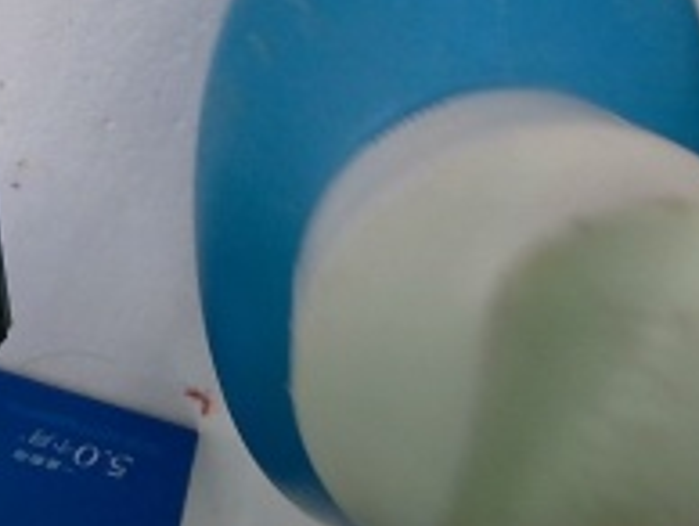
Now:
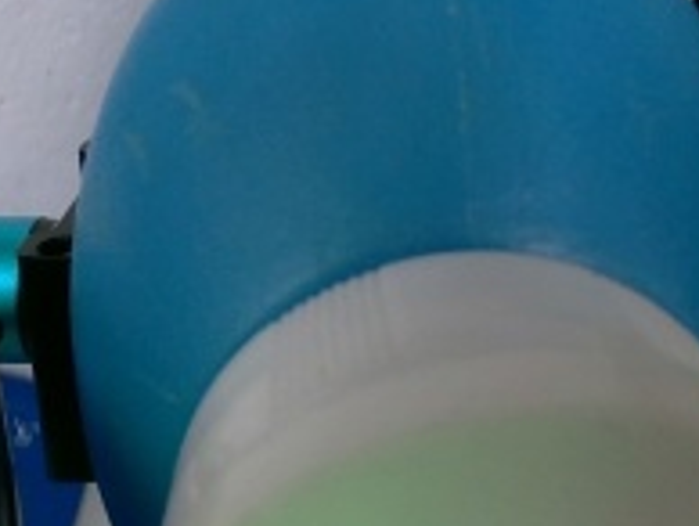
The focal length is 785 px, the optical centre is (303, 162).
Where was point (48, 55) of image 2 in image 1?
[157, 75]
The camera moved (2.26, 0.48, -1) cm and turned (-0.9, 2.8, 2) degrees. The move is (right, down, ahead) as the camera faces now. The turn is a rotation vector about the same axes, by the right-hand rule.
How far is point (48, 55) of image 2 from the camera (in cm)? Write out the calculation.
Same point in image 1: (157, 75)
Lens distortion: small
Without the rotation = (157, 75) rotated by (0.9, -2.8, -2) degrees = (113, 67)
Shift in x = 113 - 48 = 65 px
Pixels from centre = 113 - 303 = -190 px
Depth = (focal length * move right - pixels from centre * move ahead) / shift = (785 * 2.26 - (-190) * (-1)) / 65 = (1774.1 - 190) / 65 = 1584.1 / 65 = 24.4 cm
